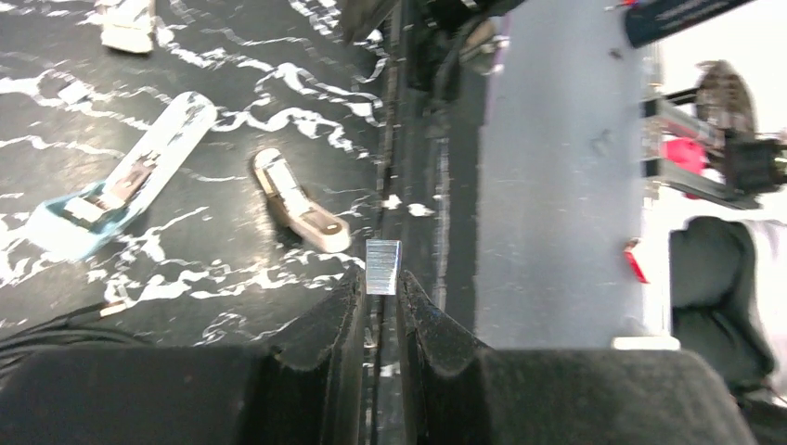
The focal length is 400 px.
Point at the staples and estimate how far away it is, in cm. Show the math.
Position in the image: (382, 266)
Opposite edges: (381, 295), (384, 241)
Apparent size = sqrt((384 - 381)^2 + (295 - 241)^2) = 54 px
Actual size ≈ 2.0 cm
Distance from the camera = focal length * actual size / apparent size = 400 * 2.0 / 54 = 14.8 cm
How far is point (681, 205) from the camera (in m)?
0.785
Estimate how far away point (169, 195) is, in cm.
30.1
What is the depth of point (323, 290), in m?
0.360
